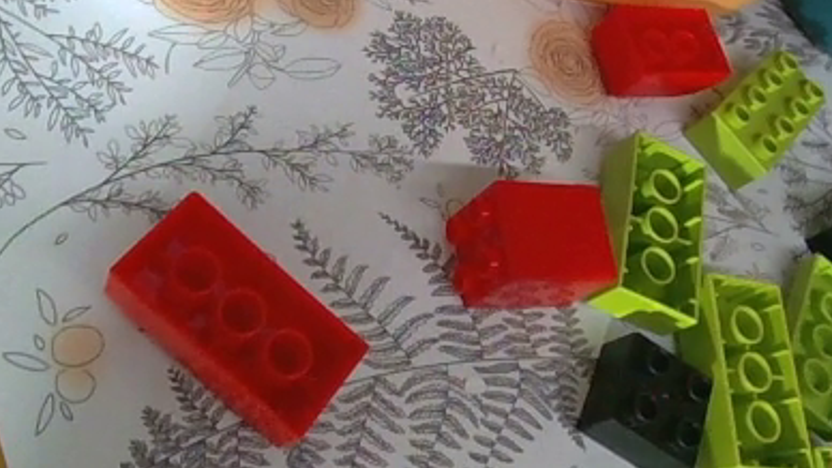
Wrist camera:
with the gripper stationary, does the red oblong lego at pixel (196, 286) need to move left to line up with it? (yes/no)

no

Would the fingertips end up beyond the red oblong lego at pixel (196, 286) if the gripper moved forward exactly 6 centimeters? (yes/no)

no

